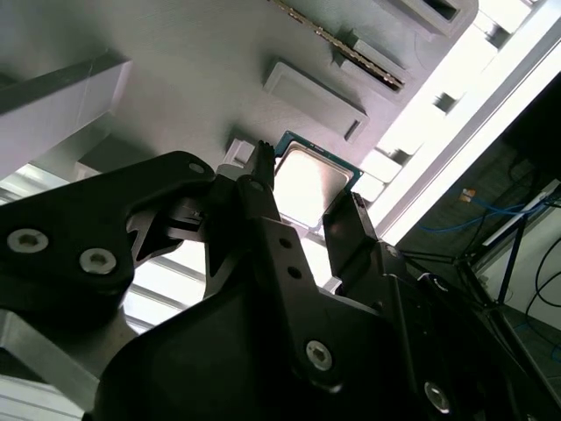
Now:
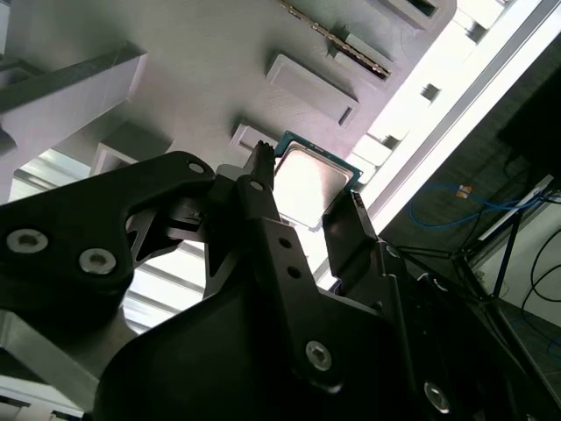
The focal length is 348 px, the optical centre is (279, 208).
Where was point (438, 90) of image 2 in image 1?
[454, 101]
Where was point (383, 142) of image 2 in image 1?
[392, 157]
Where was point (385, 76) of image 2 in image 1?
[397, 87]
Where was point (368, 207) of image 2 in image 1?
[375, 226]
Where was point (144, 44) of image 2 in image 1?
[127, 50]
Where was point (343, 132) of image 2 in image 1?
[349, 147]
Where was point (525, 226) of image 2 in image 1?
[530, 231]
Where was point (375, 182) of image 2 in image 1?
[383, 199]
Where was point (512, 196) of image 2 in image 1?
[516, 200]
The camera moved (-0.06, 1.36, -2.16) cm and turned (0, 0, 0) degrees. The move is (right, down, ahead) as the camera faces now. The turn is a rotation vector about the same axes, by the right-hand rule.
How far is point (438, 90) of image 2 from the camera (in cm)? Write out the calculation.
Same point in image 1: (454, 101)
Lens distortion: small
With the camera's turn undone = (454, 101) rotated by (0, 0, 0) degrees = (454, 101)
Shift in x = 454 - 438 = 16 px
Pixels from centre = 454 - 279 = 175 px
Depth = (focal length · move right - pixels from centre · move ahead) / shift = (348 · (-0.06) - 175 · (-2.16)) / 16 = (-20.88 - (-378)) / 16 = 357.12 / 16 = 22.3 cm
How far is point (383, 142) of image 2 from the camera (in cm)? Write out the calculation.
Same point in image 1: (392, 157)
Lens distortion: small
With the camera's turn undone = (392, 157) rotated by (0, 0, 0) degrees = (392, 157)
Shift in y = 157 - 142 = 15 px
Pixels from centre = 157 - 208 = -51 px
Depth = (focal length · move down - pixels from centre · move ahead) / shift = (348 · 1.36 - (-51) · (-2.16)) / 15 = (473.28 - 110.16) / 15 = 363.12 / 15 = 24.2 cm
